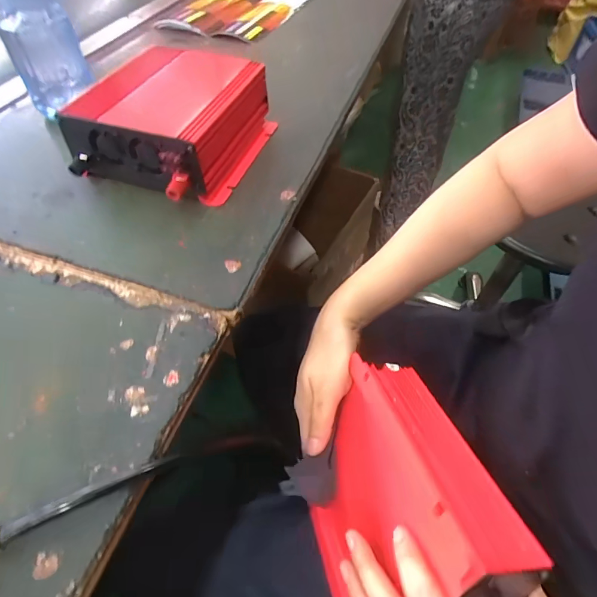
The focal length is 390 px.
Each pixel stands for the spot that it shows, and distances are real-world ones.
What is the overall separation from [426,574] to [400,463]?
2.48 inches

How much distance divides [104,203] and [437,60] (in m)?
0.820

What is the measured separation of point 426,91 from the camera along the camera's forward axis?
917 mm

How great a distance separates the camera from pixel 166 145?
33.9 cm

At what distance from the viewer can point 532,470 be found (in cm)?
25.8

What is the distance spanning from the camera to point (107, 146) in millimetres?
360

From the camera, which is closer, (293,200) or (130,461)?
(130,461)

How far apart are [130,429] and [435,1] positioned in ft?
3.214

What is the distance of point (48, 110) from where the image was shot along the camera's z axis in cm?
43.9

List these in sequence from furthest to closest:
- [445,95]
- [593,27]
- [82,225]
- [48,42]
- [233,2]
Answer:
1. [593,27]
2. [445,95]
3. [233,2]
4. [48,42]
5. [82,225]

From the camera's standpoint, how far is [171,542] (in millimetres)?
394

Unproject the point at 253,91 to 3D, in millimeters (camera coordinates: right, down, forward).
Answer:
(-47, -218, 414)

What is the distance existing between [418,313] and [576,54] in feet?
6.906

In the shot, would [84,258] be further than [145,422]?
Yes

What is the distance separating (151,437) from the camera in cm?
24.3

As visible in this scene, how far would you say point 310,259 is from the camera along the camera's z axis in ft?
3.436

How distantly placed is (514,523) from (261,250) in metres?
0.262

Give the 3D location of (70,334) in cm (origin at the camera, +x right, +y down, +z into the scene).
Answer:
(-16.5, 2.6, 28.5)

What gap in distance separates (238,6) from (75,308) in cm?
62.5

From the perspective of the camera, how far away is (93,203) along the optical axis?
37.4 cm

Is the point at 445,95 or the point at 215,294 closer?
the point at 215,294

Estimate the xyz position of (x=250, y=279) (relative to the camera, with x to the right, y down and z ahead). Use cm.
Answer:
(-3.9, -1.6, 32.6)

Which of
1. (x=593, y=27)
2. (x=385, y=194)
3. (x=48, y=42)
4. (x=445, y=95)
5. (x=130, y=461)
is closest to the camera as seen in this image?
(x=130, y=461)
